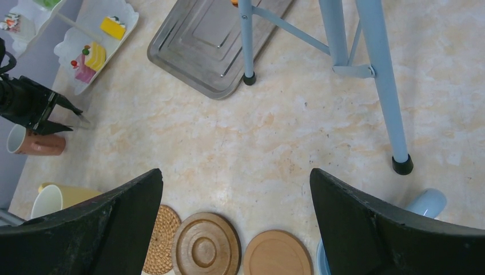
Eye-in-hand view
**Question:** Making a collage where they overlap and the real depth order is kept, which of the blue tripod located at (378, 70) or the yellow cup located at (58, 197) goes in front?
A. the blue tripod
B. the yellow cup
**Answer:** A.

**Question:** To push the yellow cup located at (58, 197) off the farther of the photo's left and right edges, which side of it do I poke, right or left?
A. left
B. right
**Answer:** A.

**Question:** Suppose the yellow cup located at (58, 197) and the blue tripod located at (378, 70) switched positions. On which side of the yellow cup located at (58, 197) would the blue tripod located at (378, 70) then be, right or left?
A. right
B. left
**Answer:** B.

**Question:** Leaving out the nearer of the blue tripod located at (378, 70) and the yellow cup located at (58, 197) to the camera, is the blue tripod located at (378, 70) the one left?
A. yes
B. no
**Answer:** B.

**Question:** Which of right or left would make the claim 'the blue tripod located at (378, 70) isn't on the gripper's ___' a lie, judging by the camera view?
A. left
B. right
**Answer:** B.

